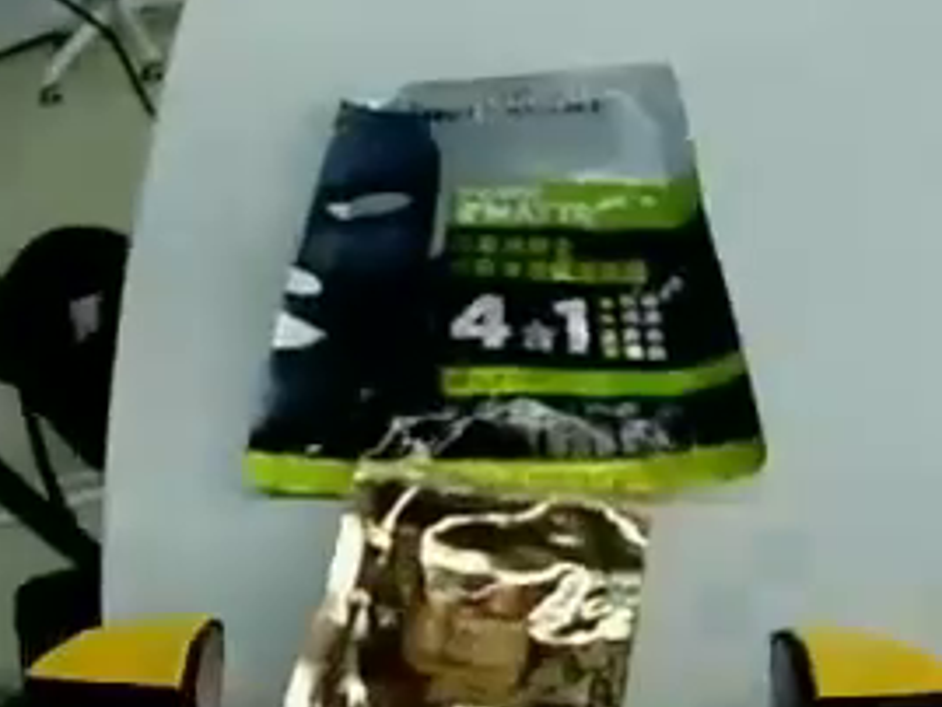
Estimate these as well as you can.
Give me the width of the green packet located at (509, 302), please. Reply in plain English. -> That'd be about 11.6 centimetres.
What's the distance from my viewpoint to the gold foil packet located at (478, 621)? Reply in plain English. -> Looks like 13.8 centimetres.
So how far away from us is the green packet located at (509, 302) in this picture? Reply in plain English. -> Looks like 18.8 centimetres.
